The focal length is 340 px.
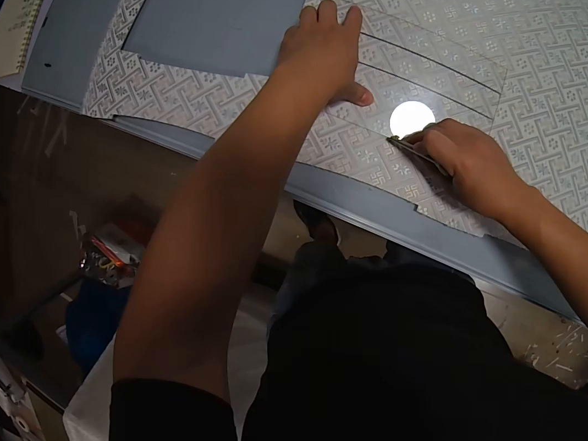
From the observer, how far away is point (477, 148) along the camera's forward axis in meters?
0.31

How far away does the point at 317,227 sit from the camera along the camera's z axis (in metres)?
1.32

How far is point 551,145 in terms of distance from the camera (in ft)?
1.20

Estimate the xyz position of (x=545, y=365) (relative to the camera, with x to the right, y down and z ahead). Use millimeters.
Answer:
(1313, 770, 1307)

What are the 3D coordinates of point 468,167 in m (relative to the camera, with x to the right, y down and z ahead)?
(0.170, -0.056, 0.301)

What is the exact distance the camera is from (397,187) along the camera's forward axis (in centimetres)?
41.7

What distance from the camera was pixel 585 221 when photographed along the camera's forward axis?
1.228 feet

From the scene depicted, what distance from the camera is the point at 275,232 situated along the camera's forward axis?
1.51 meters

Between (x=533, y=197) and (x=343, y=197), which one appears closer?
(x=533, y=197)

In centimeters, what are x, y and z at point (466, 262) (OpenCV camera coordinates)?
(24.2, 5.7, 43.1)

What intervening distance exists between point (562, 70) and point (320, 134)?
367mm

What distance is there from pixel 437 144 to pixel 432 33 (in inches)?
7.15

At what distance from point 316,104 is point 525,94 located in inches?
12.21

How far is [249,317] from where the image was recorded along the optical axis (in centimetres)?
124.1

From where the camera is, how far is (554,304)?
1.328 feet

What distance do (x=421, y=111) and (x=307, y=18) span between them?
136.7 centimetres

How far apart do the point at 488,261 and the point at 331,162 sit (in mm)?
264

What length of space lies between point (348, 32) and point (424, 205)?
239 mm

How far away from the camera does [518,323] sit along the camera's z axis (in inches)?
53.17
